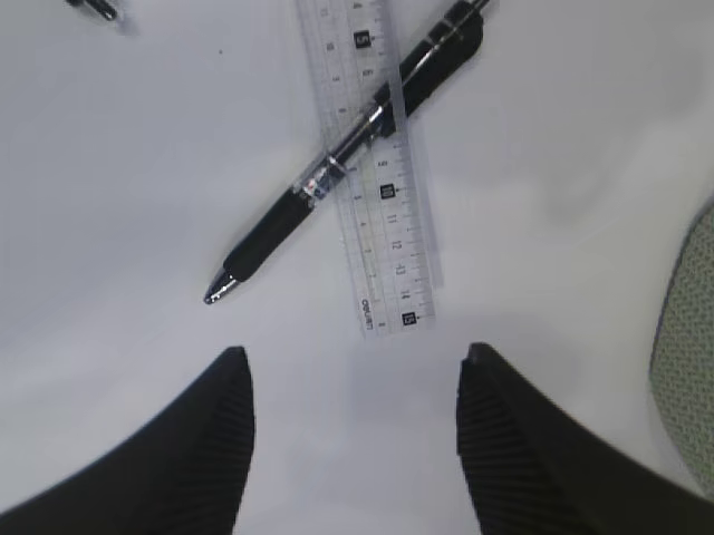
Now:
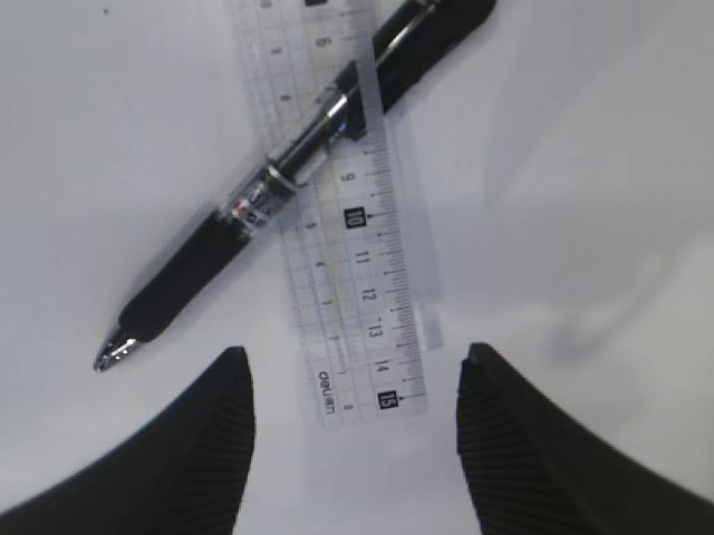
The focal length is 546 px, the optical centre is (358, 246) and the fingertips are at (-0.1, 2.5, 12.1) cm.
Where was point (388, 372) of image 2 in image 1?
[409, 299]
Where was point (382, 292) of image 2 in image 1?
[405, 243]
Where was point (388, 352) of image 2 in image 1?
[409, 285]
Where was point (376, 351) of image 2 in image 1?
[401, 284]
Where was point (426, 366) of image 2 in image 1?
[433, 298]
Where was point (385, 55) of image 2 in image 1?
[408, 79]
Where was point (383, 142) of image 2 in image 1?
[406, 138]
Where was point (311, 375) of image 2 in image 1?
[357, 302]
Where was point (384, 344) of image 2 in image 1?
[406, 279]
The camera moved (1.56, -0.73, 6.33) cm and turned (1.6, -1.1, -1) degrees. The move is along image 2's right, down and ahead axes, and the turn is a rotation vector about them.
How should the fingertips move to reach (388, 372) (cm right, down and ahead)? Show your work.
Same point in image 1: (409, 299)
Lens distortion: small
Corrected for the turn = (409, 299) rotated by (-1.6, 1.1, 1) degrees = (419, 316)
Parallax in y = 316 - 372 = -56 px
Pixels from centre = 316 - 246 = 70 px
Depth = (focal length · move down - pixels from centre · move ahead) / parallax = (546 · (-0.73) - 70 · 6.33) / (-56) = (-398.58 - 443.1) / (-56) = -841.68 / (-56) = 15.0 cm
Right of the camera = (x - centre x) · depth / focal length = (388 - 358) · 15.0 / 546 = 0.8 cm
Down from the camera = (y - centre y) · depth / focal length = (372 - 246) · 15.0 / 546 = 3.5 cm
Offset = (right, down, depth) - fingertips = (0.8, 3.5, 15.0) - (-0.1, 2.5, 12.1) = (0.9, 1.0, 2.9) cm
Would the fingertips close on that exact spot? no
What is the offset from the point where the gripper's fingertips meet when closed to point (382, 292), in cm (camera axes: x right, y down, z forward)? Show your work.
Same point in image 1: (405, 243)
Lens distortion: small
Corrected for the turn = (405, 243) rotated by (-1.6, 1.1, 1) degrees = (416, 259)
Parallax in x = 416 - 382 = 34 px
Pixels from centre = 416 - 358 = 58 px
Depth = (focal length · move right - pixels from centre · move ahead) / parallax = (546 · 1.56 - 58 · 6.33) / 34 = (851.76 - 367.14) / 34 = 484.62 / 34 = 14.3 cm
Right of the camera = (x - centre x) · depth / focal length = (382 - 358) · 14.3 / 546 = 0.6 cm
Down from the camera = (y - centre y) · depth / focal length = (292 - 246) · 14.3 / 546 = 1.2 cm
Offset = (right, down, depth) - fingertips = (0.6, 1.2, 14.3) - (-0.1, 2.5, 12.1) = (0.7, -1.3, 2.2) cm
Would the fingertips close on that exact spot? no
